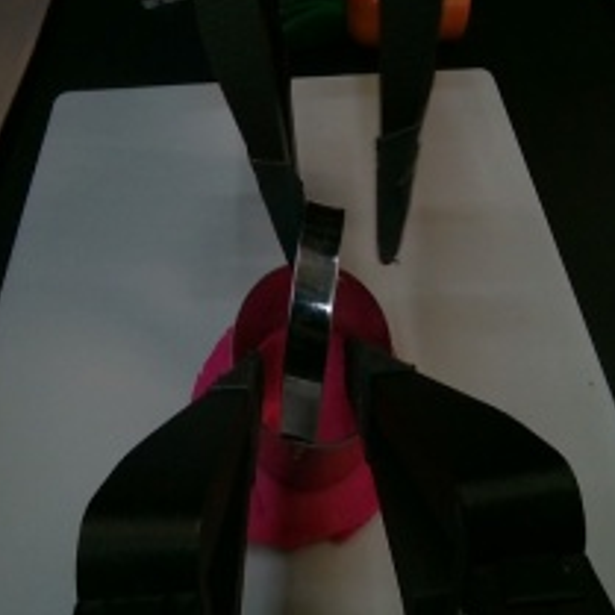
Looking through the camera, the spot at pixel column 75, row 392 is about 8.3 in away.
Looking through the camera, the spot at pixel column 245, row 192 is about 10.4 in away.
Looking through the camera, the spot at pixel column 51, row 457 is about 7.8 in away.
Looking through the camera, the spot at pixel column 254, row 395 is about 4.8 in away.
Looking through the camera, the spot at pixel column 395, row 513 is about 4.5 in away.
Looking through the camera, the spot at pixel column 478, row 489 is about 2.9 in away.
